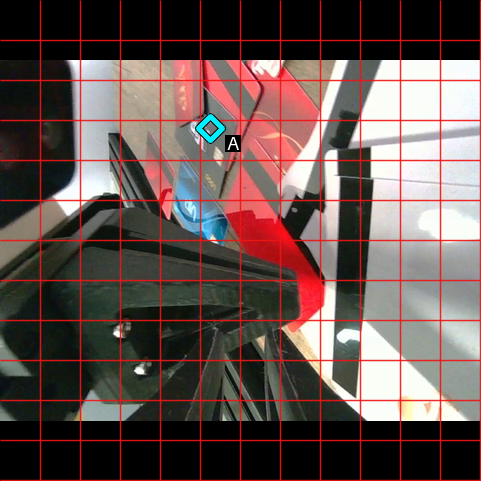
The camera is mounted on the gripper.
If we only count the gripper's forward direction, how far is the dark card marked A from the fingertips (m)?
0.124

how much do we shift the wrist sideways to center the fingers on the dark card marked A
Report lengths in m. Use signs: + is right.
-0.021

